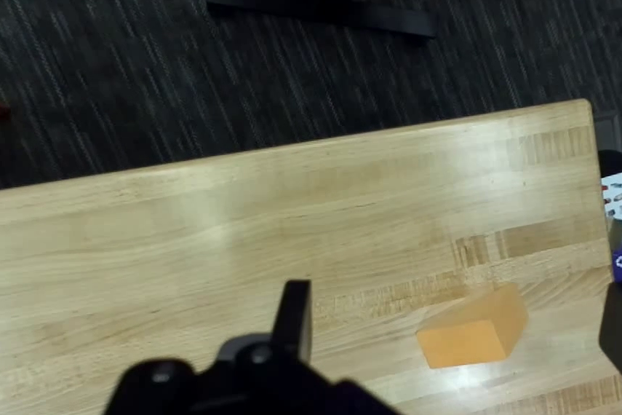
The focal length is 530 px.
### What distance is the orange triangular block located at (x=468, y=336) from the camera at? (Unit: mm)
around 456 millimetres

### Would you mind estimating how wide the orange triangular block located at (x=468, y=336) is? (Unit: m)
around 0.059 metres

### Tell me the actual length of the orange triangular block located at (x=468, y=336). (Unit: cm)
around 10.1 centimetres

